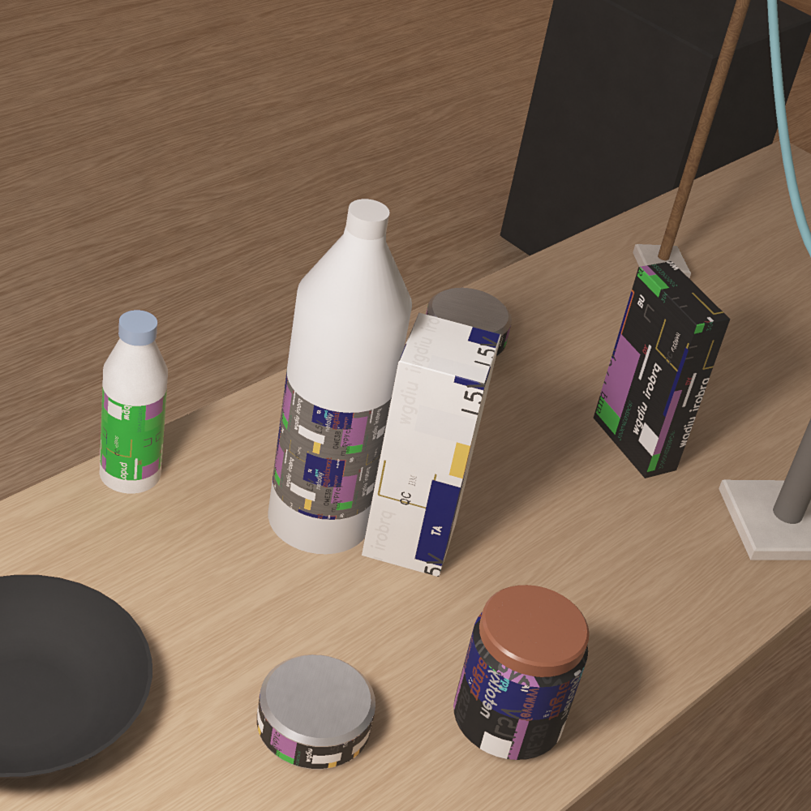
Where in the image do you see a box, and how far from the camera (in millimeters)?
(659, 367), 1362 millimeters

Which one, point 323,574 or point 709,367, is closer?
point 323,574

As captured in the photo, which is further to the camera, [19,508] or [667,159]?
[667,159]

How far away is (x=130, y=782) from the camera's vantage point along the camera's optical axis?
3.529 feet

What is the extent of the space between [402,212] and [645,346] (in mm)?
1722

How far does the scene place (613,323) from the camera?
5.255 feet

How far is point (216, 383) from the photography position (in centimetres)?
255.3

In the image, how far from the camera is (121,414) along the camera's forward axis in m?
1.243

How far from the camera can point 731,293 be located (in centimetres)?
168.1

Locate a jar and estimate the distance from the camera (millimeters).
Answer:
[521, 671], 1080 millimeters

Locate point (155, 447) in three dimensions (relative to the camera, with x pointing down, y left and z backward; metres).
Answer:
(0.035, 0.209, -1.278)

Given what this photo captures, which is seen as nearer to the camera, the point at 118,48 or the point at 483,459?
the point at 483,459

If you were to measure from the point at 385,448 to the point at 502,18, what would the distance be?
2.813m

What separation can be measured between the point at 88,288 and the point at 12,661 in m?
1.636

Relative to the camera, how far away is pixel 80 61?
10.912 feet

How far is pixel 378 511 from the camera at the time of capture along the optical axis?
4.094 ft

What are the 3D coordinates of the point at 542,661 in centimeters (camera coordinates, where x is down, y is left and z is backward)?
(18.0, -9.7, -107.5)

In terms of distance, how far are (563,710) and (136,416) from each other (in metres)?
0.416

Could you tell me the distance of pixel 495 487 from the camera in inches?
54.15
